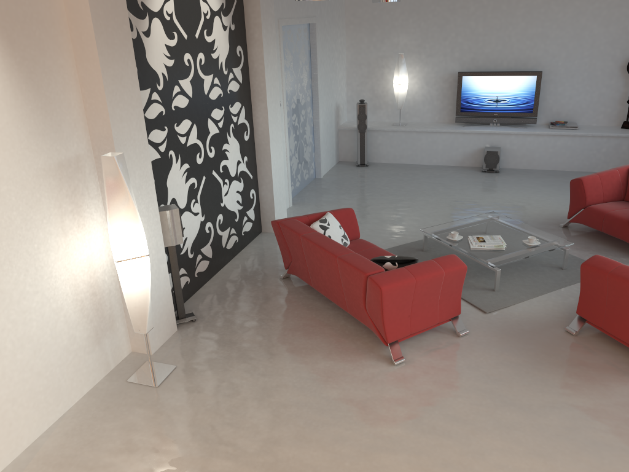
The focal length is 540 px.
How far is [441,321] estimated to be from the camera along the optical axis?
4621mm

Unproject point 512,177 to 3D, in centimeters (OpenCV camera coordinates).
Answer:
(323, -95, 888)

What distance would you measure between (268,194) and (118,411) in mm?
3528

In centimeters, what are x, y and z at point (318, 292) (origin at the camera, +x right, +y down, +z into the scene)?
(4, 57, 549)

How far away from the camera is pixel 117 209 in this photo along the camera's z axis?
3.70 m

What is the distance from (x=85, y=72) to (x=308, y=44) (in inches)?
206

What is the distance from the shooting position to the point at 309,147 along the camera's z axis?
8.91 m

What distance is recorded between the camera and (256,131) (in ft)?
21.6

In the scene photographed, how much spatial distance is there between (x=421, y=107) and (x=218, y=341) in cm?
688

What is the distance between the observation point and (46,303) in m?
3.69

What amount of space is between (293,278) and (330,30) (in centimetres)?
516

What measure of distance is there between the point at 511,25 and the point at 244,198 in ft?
19.0

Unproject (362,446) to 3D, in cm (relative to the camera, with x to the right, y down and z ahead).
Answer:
(31, 136, 352)

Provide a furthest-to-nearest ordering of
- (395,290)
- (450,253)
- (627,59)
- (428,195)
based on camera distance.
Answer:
(627,59) → (428,195) → (450,253) → (395,290)

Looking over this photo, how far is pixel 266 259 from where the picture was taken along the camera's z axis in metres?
6.29

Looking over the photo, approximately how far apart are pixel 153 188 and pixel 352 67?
22.1 ft

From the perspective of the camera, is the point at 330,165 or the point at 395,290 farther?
the point at 330,165

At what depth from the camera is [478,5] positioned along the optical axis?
9162 mm

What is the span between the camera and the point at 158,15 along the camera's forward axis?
4.60 metres

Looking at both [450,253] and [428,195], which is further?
[428,195]

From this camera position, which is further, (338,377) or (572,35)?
(572,35)

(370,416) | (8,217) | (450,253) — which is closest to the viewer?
(8,217)

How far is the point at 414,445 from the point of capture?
11.5 ft
